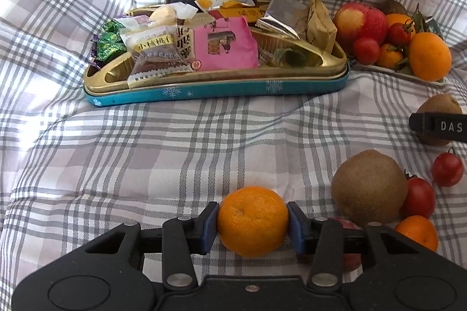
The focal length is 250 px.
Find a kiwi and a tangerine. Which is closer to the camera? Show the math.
Kiwi: pixel (369, 184), depth: about 14.8 cm
Tangerine: pixel (253, 214), depth: about 12.6 cm
Compare the depths: 12.6 < 14.8
Closer to the camera: tangerine
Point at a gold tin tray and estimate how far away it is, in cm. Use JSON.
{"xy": [326, 66], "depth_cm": 23.4}
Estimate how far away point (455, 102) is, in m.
0.182
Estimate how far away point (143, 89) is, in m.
0.217
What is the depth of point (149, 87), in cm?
21.7
